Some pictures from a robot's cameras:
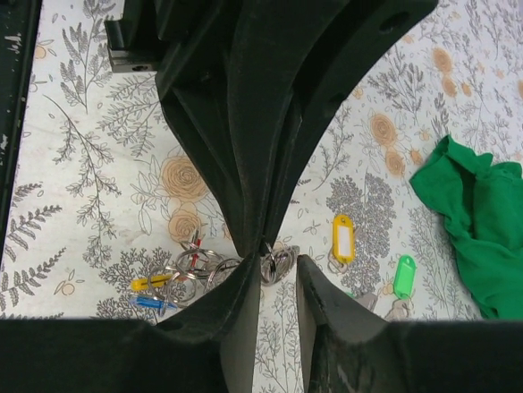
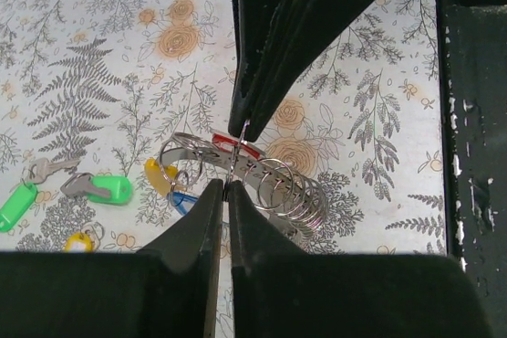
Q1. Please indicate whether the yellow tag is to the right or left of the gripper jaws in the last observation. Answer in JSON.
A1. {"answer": "left"}

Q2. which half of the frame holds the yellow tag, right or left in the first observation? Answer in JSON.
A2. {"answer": "right"}

